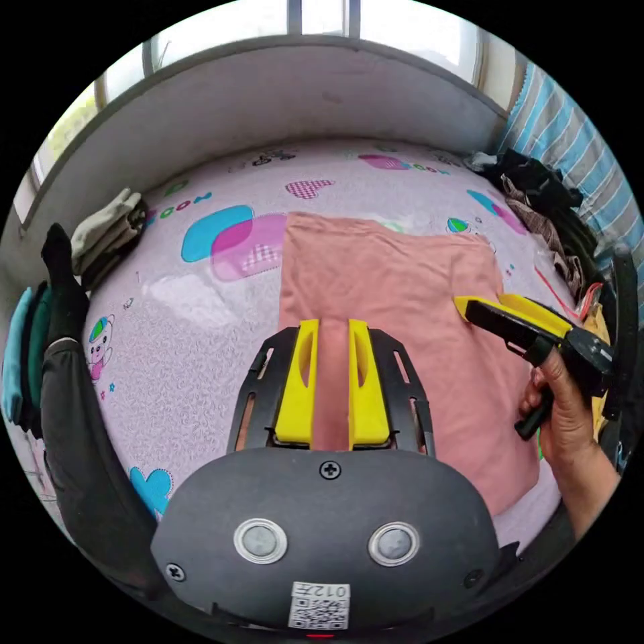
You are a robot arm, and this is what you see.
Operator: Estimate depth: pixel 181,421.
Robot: 135 mm
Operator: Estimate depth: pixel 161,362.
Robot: 157 mm
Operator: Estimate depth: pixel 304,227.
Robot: 212 mm
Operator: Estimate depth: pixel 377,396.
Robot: 75 mm
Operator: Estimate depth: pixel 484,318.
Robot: 141 mm
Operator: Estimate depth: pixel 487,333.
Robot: 165 mm
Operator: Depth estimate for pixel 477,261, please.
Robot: 202 mm
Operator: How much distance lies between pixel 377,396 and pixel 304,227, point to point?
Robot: 210 mm
